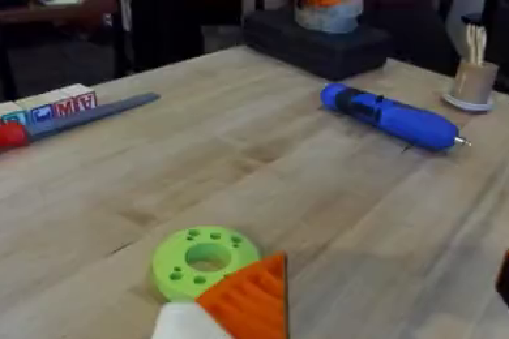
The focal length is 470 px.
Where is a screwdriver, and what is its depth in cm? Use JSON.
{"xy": [406, 121], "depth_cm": 63.3}
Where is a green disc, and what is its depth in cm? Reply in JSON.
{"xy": [202, 253], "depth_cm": 41.3}
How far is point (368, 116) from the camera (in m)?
0.666
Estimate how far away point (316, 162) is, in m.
0.583
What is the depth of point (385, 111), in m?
0.645
